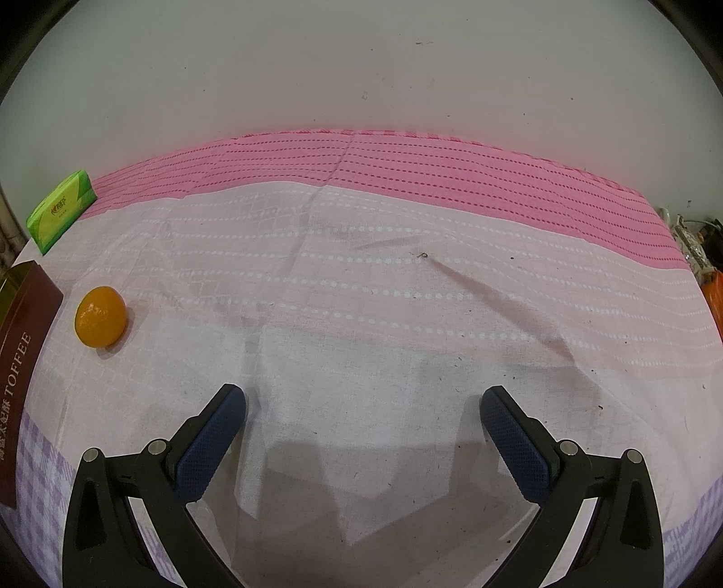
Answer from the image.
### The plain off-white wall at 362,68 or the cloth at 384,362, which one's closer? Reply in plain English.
Should be the cloth.

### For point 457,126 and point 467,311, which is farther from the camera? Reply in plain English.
Point 457,126 sits farther back.

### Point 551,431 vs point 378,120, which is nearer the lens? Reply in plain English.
Point 551,431.

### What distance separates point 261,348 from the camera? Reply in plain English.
Point 261,348 sits about 0.115 meters away.

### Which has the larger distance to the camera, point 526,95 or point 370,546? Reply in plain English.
I think point 526,95.

